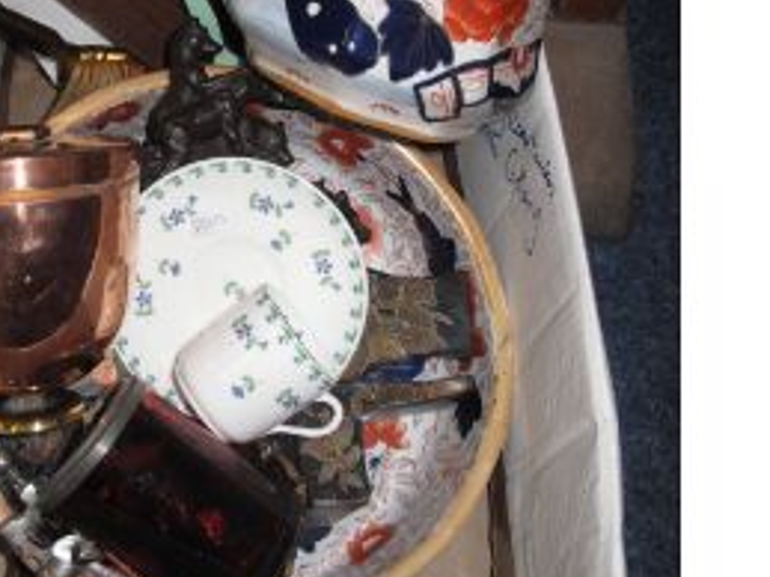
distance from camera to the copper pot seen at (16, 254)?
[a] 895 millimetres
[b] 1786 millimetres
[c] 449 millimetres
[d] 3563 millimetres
[a]
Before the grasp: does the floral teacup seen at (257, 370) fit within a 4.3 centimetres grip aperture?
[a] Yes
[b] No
[b]
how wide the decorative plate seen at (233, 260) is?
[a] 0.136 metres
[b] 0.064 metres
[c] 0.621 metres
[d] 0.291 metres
[a]
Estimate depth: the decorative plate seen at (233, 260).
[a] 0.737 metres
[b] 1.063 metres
[b]
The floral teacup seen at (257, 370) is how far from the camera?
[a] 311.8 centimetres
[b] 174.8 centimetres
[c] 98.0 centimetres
[c]
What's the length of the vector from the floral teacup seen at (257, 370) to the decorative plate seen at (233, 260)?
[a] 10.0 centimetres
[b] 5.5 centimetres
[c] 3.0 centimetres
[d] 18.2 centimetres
[a]
